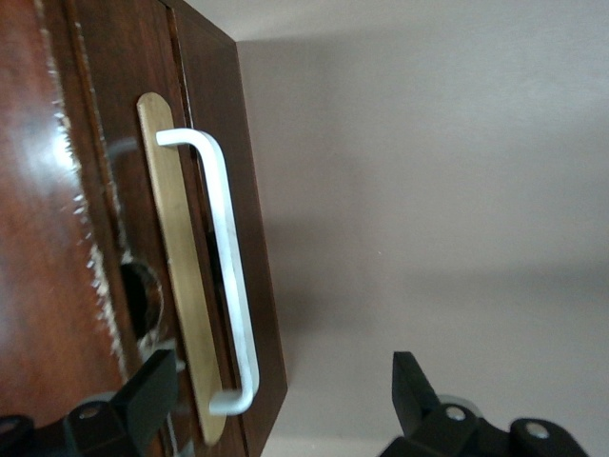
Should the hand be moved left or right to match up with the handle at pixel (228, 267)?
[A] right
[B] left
B
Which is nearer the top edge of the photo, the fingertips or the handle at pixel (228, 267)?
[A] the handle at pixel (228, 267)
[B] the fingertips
A
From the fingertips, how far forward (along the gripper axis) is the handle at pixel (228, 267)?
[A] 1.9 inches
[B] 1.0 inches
A
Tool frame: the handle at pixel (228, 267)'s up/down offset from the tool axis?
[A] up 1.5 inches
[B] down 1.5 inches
A
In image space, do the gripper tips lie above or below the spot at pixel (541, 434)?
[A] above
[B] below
A
